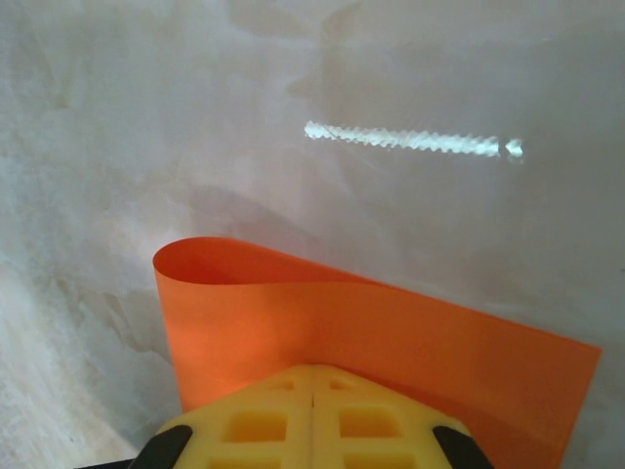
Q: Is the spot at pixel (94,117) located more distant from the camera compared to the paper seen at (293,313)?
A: Yes.
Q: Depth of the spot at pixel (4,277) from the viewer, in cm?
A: The depth is 19.1 centimeters.
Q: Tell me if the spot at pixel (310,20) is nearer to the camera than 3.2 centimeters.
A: No.
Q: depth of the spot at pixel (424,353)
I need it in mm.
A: I'd say 73 millimeters.
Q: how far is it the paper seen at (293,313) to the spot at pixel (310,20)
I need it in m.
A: That's roughly 0.059 meters.
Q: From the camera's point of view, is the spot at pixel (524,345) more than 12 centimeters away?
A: No.
